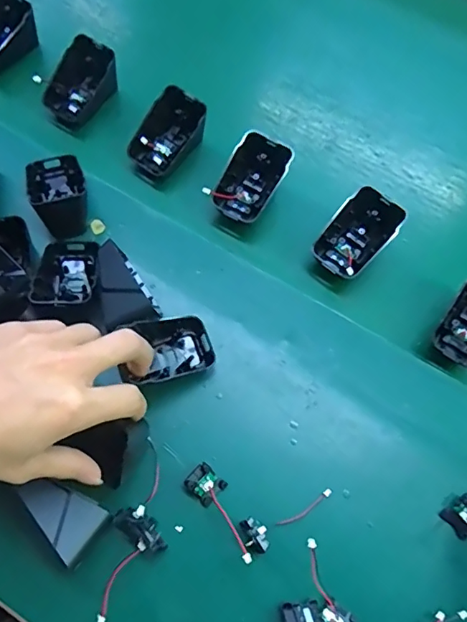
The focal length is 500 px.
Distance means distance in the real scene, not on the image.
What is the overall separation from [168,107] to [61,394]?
28.1 cm

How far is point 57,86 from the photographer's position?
445 mm

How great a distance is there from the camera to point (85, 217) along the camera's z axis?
15.59 inches

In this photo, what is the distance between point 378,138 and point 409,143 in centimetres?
2.8

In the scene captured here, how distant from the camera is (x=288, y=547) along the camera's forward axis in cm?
32.7

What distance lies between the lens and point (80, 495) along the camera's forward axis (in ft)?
1.004

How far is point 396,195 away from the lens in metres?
0.459

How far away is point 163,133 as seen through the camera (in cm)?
44.5

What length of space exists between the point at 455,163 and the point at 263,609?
0.404 metres

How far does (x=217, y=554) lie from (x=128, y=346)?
0.154m

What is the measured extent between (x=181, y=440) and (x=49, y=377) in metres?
0.128

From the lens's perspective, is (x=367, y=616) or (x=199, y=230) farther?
(x=199, y=230)

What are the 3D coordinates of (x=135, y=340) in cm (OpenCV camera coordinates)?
(-5.8, 1.8, 29.3)

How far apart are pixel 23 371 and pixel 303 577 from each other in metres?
0.222

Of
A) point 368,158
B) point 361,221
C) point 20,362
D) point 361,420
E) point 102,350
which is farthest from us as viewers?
point 368,158

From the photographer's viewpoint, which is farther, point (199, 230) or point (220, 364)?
point (199, 230)

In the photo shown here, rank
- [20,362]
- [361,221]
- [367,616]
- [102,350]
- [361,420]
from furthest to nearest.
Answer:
1. [361,221]
2. [361,420]
3. [367,616]
4. [102,350]
5. [20,362]

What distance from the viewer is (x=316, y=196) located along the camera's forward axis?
0.455 m

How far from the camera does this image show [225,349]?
382 millimetres

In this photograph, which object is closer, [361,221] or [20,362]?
[20,362]

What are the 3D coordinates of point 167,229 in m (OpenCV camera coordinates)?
(-0.055, -0.067, 0.419)

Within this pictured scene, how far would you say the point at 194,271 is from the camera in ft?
1.326

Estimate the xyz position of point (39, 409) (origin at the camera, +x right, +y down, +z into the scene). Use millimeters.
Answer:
(-97, 49, 242)
